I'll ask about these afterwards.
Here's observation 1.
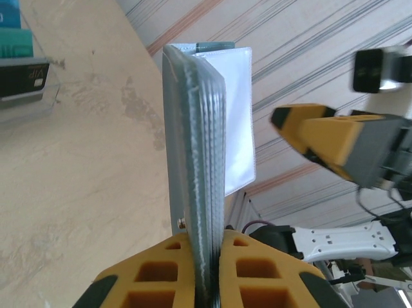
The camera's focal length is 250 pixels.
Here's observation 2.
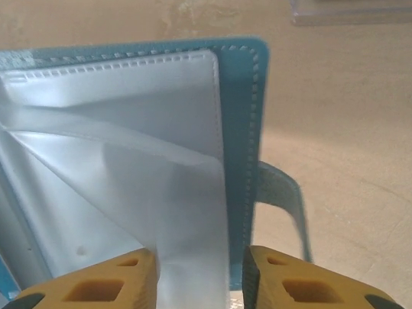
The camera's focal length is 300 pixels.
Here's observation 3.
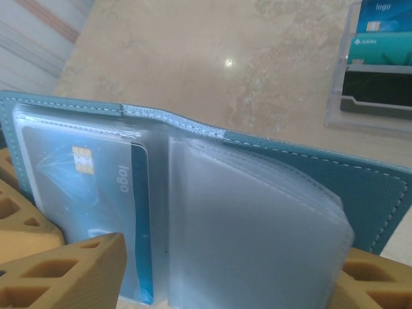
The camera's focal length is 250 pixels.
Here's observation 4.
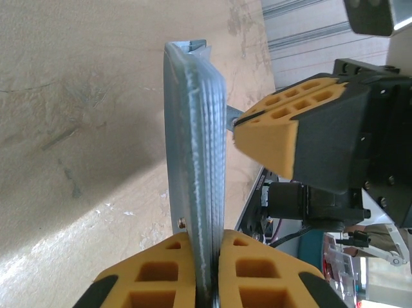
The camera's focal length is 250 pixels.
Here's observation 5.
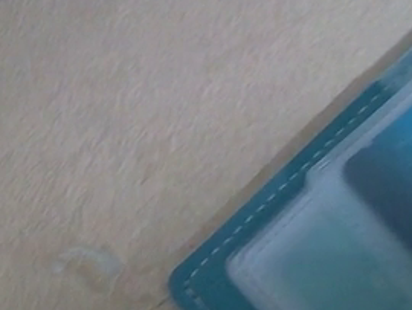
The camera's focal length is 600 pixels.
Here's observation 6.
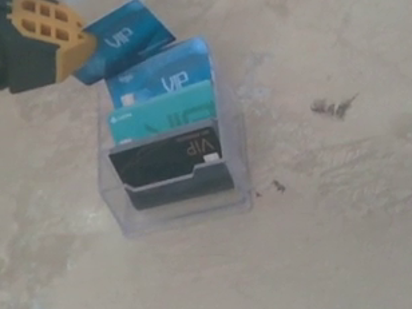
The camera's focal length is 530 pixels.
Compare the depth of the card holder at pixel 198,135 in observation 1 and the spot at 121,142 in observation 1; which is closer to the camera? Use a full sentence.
Between the card holder at pixel 198,135 in observation 1 and the spot at 121,142 in observation 1, the one that comes first in depth is the card holder at pixel 198,135 in observation 1.
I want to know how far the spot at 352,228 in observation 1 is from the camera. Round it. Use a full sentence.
The camera's distance to the spot at 352,228 in observation 1 comes out to 47 cm.
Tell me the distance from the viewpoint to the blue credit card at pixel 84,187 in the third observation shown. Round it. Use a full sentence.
The range from the camera to the blue credit card at pixel 84,187 in the third observation shown is 10 cm.
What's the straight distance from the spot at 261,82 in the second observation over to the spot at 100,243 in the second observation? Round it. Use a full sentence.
Measured point to point, the spot at 261,82 in the second observation and the spot at 100,243 in the second observation are 7 cm apart.
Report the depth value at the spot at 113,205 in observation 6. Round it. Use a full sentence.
The camera is separated from the spot at 113,205 in observation 6 by 44 cm.
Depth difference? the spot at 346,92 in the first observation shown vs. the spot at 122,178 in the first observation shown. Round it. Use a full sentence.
Behind the spot at 122,178 in the first observation shown, at a greater camera distance, sits the spot at 346,92 in the first observation shown, by 25 cm.
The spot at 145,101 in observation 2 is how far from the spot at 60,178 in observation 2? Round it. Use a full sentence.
The straight-line distance between the spot at 60,178 in observation 2 and the spot at 145,101 in observation 2 is 3 cm.
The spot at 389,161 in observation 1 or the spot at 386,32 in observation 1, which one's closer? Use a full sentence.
The nearer to the camera, of the spot at 386,32 in observation 1 and the spot at 389,161 in observation 1, is the spot at 389,161 in observation 1.
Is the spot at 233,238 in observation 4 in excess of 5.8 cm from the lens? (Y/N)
Y.
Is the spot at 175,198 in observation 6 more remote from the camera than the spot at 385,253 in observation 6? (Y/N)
Y.
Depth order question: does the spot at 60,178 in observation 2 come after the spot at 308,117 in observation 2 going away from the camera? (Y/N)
N.
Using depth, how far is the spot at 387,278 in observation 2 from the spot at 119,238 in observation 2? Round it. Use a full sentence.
The distance from the spot at 387,278 in observation 2 to the spot at 119,238 in observation 2 is 20 cm.
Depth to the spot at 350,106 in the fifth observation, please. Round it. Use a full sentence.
The z-distance from the camera to the spot at 350,106 in the fifth observation is 12 cm.
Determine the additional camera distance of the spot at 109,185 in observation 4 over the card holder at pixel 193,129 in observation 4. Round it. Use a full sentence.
How much farther the spot at 109,185 in observation 4 is than the card holder at pixel 193,129 in observation 4 from the camera: 11 cm.
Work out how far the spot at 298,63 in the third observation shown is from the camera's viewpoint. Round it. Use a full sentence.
Relative to the camera, the spot at 298,63 in the third observation shown sits at a depth of 34 cm.
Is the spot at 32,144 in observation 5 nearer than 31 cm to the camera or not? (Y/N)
Y.
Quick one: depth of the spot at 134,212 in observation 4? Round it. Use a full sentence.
In camera coordinates, the spot at 134,212 in observation 4 has a depth of 18 cm.
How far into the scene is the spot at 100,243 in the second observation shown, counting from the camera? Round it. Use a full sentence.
The spot at 100,243 in the second observation shown sits 9 cm from the camera.
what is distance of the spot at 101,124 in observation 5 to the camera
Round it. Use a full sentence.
Measured from the camera, the spot at 101,124 in observation 5 is 13 cm away.
